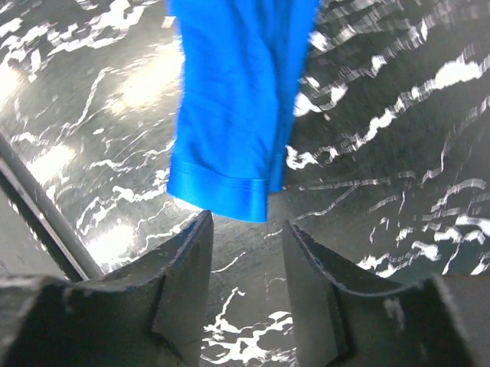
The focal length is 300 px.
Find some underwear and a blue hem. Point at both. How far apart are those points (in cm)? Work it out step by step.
Underwear: pixel (246, 46), depth: about 19.9 cm
Blue hem: pixel (239, 199), depth: about 20.9 cm
Difference across the image: about 10.2 cm
Depth difference = 20.9 - 19.9 = 1.0 cm
Distance = sqrt(difference across the image^2 + depth difference^2) = sqrt(10.2^2 + 1.0^2) = 10.2 cm
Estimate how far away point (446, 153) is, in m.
0.223
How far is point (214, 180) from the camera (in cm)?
21.7
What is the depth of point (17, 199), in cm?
31.0
